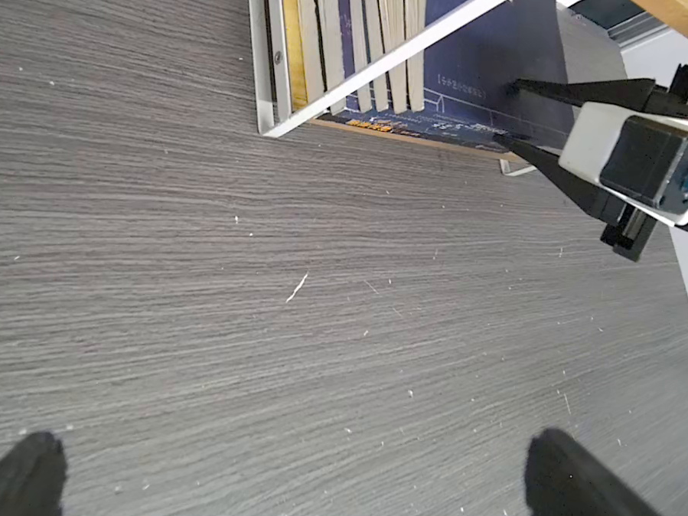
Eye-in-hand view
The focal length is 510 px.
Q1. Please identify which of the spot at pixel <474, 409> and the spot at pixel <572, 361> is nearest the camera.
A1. the spot at pixel <474, 409>

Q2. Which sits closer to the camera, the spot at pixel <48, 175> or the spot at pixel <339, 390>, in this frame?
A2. the spot at pixel <48, 175>

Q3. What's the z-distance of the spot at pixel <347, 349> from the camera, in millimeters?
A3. 339 mm

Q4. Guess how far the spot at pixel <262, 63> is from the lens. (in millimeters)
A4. 322 mm

